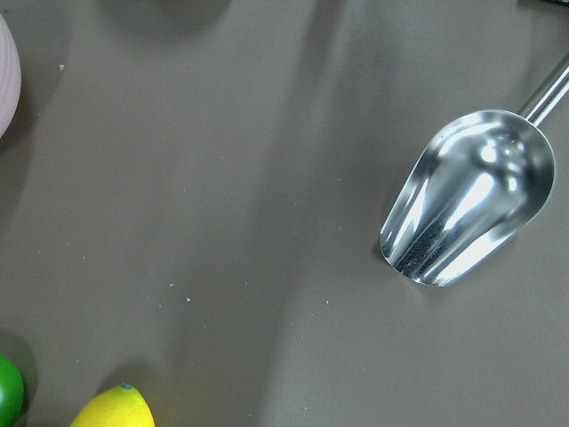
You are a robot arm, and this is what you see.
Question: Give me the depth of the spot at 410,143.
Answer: 0.360 m from the camera.

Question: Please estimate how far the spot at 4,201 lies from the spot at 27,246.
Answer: The distance is about 0.048 m.

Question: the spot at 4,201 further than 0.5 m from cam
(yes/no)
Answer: No.

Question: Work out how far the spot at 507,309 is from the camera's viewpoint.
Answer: The spot at 507,309 sits about 0.339 m away.

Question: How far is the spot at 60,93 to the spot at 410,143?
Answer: About 0.323 m, straight-line.

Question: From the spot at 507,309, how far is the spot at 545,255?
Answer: Estimated: 0.055 m.

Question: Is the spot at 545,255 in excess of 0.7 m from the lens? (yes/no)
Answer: No.

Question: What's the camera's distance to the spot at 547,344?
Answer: That's 0.334 m.

